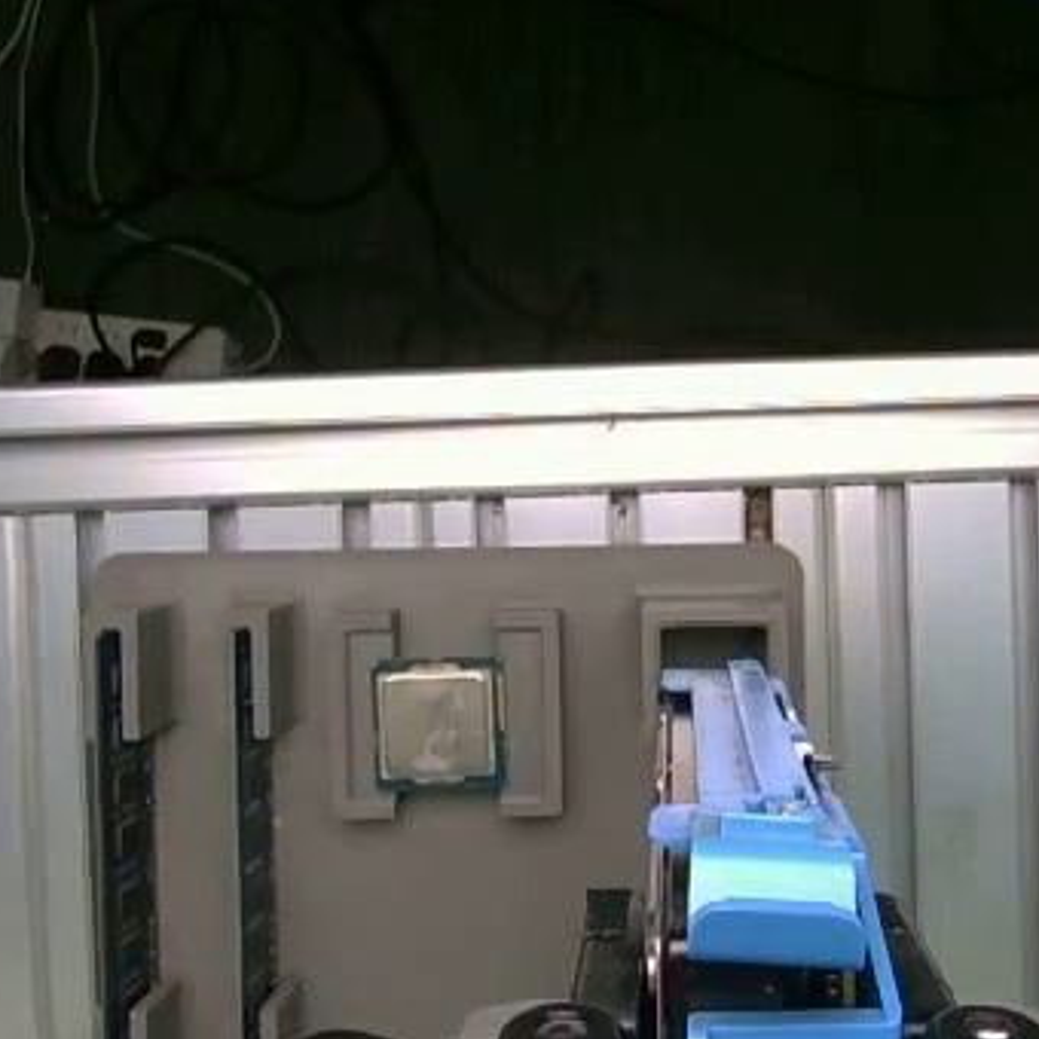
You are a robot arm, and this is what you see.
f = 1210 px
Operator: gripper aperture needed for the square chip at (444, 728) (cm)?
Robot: about 3.6 cm
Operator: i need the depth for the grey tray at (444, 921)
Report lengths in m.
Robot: about 0.355 m
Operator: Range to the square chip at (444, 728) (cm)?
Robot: about 34.1 cm
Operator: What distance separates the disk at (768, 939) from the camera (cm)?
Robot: about 12.5 cm
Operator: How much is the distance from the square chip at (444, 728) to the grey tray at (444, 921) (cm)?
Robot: about 6.1 cm
